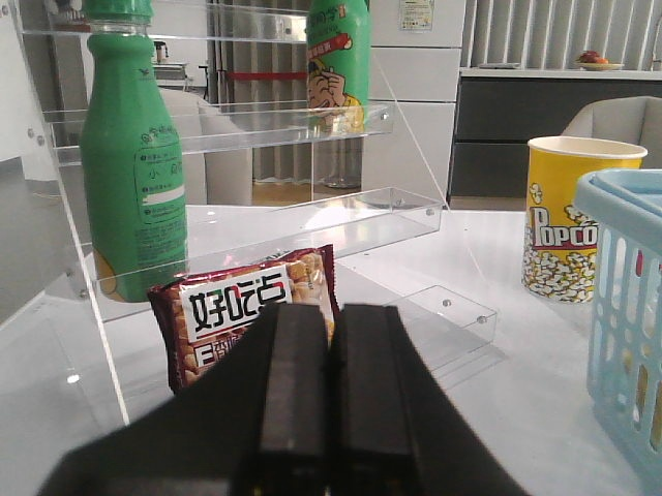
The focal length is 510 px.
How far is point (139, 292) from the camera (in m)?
0.352
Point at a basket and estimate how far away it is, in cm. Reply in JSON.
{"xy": [625, 309], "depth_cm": 35.3}
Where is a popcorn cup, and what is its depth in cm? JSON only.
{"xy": [574, 223], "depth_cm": 55.5}
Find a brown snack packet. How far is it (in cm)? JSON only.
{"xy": [248, 309], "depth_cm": 35.4}
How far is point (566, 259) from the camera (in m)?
0.575
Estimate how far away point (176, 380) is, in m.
0.332
